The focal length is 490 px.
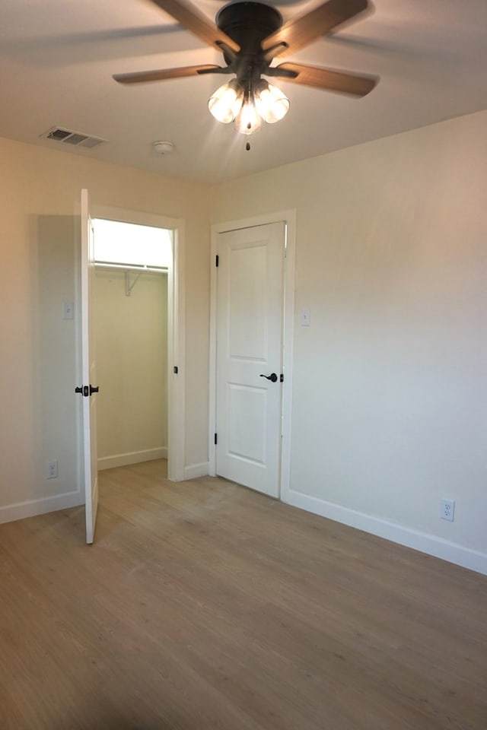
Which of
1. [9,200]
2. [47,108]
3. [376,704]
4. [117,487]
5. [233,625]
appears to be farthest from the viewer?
[117,487]

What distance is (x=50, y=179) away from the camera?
129 inches

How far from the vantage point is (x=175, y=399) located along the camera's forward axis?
4.07 metres

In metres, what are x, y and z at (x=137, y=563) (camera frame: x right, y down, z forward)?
(-0.59, 1.11, 2.72)

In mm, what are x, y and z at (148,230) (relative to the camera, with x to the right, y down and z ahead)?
(-876, -1243, 4512)

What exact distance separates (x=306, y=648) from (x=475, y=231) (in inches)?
87.5

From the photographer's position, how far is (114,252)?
433 cm

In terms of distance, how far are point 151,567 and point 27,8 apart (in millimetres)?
2585

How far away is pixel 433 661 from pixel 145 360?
341 centimetres

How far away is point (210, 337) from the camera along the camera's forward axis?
4.21 metres

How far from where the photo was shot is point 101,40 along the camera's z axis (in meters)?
1.95

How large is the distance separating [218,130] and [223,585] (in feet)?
8.34

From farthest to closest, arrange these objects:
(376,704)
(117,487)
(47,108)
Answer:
(117,487)
(47,108)
(376,704)

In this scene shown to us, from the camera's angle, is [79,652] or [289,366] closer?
[79,652]

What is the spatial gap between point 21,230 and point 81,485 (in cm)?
182

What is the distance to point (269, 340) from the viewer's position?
12.2 ft

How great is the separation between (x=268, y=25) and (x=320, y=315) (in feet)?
6.31

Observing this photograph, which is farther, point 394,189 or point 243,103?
point 394,189

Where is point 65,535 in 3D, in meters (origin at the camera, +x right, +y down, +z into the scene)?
(-1.11, 1.07, 3.06)

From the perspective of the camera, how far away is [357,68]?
2.13 m

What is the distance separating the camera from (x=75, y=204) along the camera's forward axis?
11.1 ft

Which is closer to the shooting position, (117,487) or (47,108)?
(47,108)

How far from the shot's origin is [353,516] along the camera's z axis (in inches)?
128
